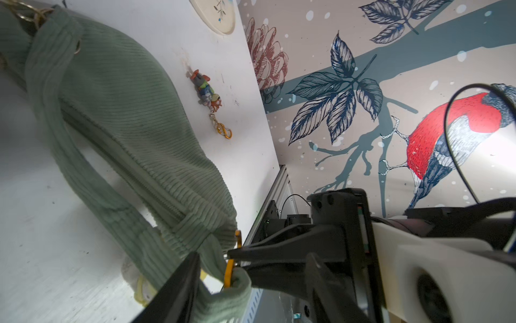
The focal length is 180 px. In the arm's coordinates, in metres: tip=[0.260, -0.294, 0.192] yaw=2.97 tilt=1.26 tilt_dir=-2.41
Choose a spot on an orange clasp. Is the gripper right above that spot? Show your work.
Orange clasp: at (229, 272)
Spot straight below the gripper: (255, 260)
Error right in the picture ≈ 0.017 m (measured in the arm's xy plane; from this camera angle, the point appears left of the landing spot)
Error up in the picture ≈ -0.009 m
Picture right, in the arm's axes = (cos(yaw), sin(yaw)) = (cos(2.97), sin(2.97)) = (-0.985, 0.171)
Picture up, in the arm's axes = (-sin(yaw), cos(yaw)) = (-0.171, -0.985)
Move = error right × picture right + error up × picture up = 0.017 × (-0.985, 0.171) + (-0.009) × (-0.171, -0.985) = (-0.015, 0.012) m
Goal = tip + move = (0.260, -0.294) + (-0.015, 0.012) = (0.245, -0.282) m
Distance to move = √((-0.015)² + 0.012²) = 0.019 m
Lined up (within 0.02 m)? 0.019 < 0.02, so yes
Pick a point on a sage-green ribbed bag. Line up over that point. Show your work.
Sage-green ribbed bag: at (125, 117)
Spot straight below the gripper: (255, 260)
Error right in the picture ≈ -0.011 m
Error up in the picture ≈ 0.123 m
Picture right, in the arm's axes = (cos(yaw), sin(yaw)) = (cos(2.97), sin(2.97)) = (-0.985, 0.171)
Picture up, in the arm's axes = (-sin(yaw), cos(yaw)) = (-0.171, -0.985)
Move = error right × picture right + error up × picture up = -0.011 × (-0.985, 0.171) + 0.123 × (-0.171, -0.985) = (-0.010, -0.123) m
Goal = tip + move = (0.260, -0.294) + (-0.010, -0.123) = (0.250, -0.417) m
Distance to move = √((-0.010)² + (-0.123)²) = 0.123 m
Already lined up (within 0.02 m)? 0.123 ≥ 0.02, so no
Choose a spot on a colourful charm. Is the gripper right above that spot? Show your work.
Colourful charm: at (206, 90)
Spot straight below the gripper: (255, 260)
Error right in the picture ≈ 0.109 m (measured in the arm's xy plane; from this camera angle, the point appears left of the landing spot)
Error up in the picture ≈ 0.249 m
Picture right, in the arm's axes = (cos(yaw), sin(yaw)) = (cos(2.97), sin(2.97)) = (-0.985, 0.171)
Picture up, in the arm's axes = (-sin(yaw), cos(yaw)) = (-0.171, -0.985)
Move = error right × picture right + error up × picture up = 0.109 × (-0.985, 0.171) + 0.249 × (-0.171, -0.985) = (-0.150, -0.227) m
Goal = tip + move = (0.260, -0.294) + (-0.150, -0.227) = (0.110, -0.521) m
Distance to move = √((-0.150)² + (-0.227)²) = 0.272 m
Lined up (within 0.02 m)? 0.272 ≥ 0.02, so no
